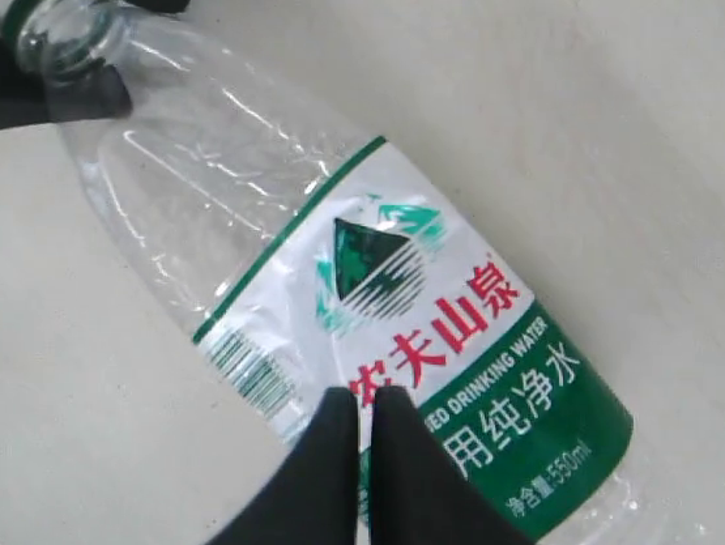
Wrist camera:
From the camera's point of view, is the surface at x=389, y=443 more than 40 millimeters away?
yes

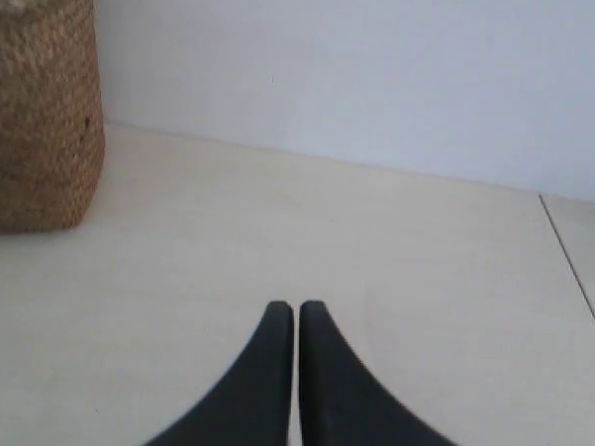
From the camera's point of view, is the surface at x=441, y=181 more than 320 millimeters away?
yes

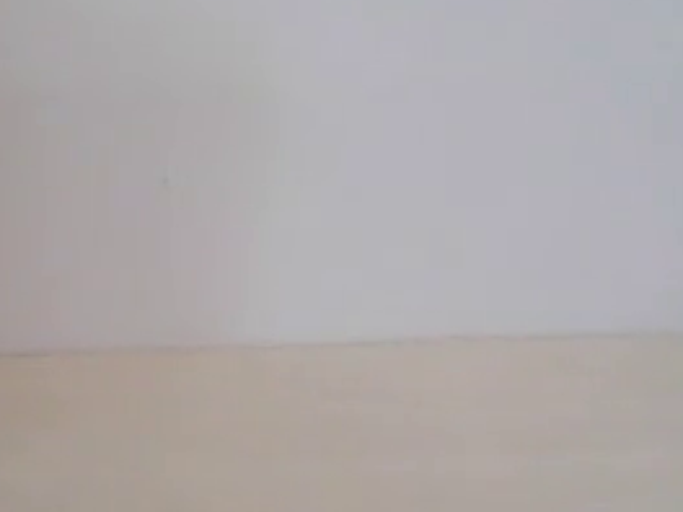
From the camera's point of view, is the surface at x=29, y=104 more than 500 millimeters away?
yes

